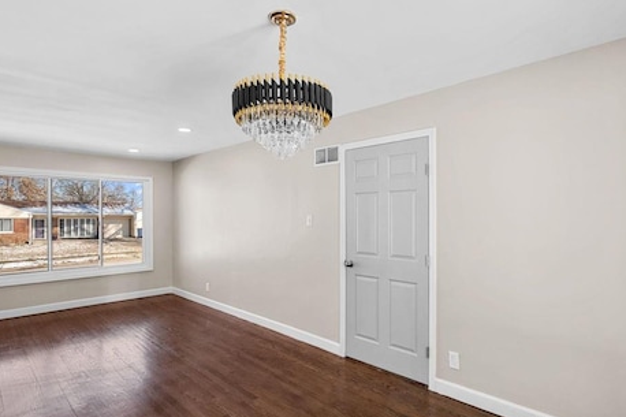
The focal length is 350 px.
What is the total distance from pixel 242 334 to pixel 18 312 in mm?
3539

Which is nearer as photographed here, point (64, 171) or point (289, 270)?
point (289, 270)

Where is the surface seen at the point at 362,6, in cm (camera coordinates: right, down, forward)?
(26, -102, 178)

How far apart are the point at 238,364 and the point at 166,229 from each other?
4.09 m

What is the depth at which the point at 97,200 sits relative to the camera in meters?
6.28

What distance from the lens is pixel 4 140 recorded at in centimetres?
508

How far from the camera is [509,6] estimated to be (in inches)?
67.8

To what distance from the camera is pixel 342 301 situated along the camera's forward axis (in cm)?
361

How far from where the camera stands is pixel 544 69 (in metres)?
2.29

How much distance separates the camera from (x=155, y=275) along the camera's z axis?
6732 mm

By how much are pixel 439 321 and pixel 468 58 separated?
202 centimetres

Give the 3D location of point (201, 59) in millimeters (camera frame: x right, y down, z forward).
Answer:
(-730, -996, 2455)

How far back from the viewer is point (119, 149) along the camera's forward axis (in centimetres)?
572

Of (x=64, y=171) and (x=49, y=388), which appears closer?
(x=49, y=388)

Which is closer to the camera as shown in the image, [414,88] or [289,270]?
[414,88]

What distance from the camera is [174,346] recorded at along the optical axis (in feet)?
13.3

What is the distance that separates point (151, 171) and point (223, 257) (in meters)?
2.44

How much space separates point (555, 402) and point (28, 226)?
6.88m

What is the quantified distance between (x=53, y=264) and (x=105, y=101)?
12.2 ft

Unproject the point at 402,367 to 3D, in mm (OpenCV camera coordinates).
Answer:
(823, 1434, 3087)

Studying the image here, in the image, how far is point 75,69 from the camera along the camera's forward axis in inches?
105

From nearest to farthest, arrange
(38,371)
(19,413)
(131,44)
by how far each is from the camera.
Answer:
(131,44)
(19,413)
(38,371)

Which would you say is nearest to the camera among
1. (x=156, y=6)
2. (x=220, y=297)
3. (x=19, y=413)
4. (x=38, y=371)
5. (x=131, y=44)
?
(x=156, y=6)
